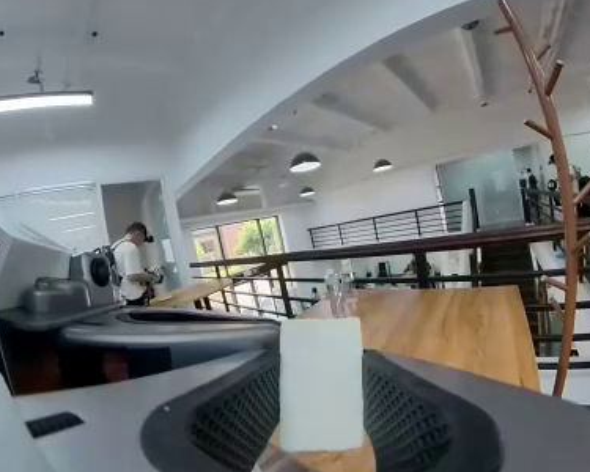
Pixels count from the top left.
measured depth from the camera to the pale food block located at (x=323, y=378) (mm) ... 94
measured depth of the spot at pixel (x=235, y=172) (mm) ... 6479
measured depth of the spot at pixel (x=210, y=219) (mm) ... 6207
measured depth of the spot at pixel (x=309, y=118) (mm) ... 4603
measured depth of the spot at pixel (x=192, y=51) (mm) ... 2386
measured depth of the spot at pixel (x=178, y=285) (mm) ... 3514
